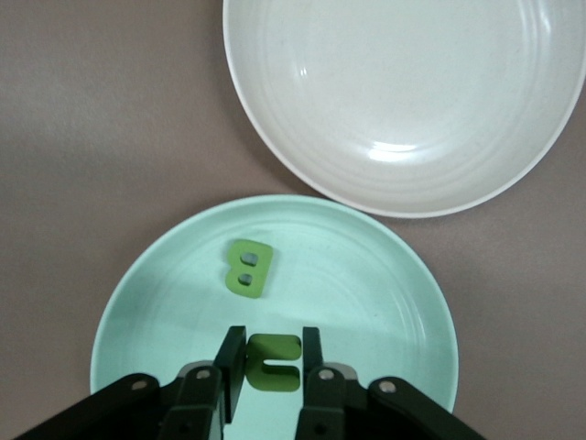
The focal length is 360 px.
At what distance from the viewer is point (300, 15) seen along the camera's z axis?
0.200 meters

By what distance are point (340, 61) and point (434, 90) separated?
59 mm

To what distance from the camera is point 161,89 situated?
201 mm

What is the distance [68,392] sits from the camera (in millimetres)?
208

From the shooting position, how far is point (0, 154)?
19.6 centimetres

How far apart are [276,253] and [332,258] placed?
0.108 feet

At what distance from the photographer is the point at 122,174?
0.203 meters

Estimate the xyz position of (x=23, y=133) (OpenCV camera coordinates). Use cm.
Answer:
(-15.2, -5.1, 19.6)

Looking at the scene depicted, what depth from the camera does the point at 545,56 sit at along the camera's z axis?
0.205 m

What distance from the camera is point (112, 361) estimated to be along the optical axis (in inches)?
7.38

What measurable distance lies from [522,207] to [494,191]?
44mm

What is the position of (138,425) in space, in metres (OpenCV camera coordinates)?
(-0.047, 0.060, 0.105)

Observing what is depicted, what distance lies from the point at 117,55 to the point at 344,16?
13.1 centimetres

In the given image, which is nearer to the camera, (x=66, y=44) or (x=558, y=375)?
(x=66, y=44)

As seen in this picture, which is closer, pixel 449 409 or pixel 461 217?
pixel 449 409

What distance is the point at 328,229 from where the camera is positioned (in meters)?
0.200

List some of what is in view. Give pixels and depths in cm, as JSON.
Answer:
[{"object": "mint green plate", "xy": [385, 302], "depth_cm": 21.1}, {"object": "cream plate", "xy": [303, 137], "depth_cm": 20.0}, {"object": "green letter", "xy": [273, 346], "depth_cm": 14.2}]
